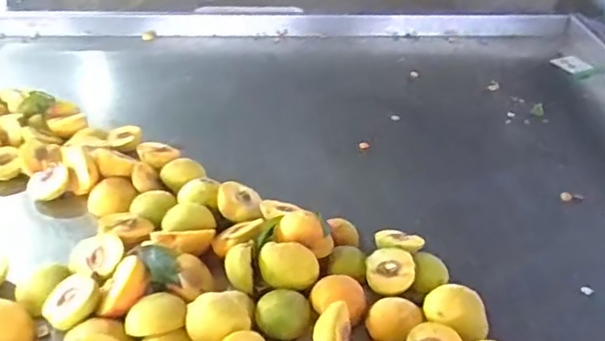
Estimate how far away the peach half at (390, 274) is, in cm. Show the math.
Edges: (365, 271), (415, 271)
Physical size ≈ 5.7 cm
Size in pixels = 415 − 365 = 50 px
Focal length ≈ 560 px
Distance from the camera = focal length × physical size ÷ size in pixels = 560 × 5.7 ÷ 50 = 63.8 cm
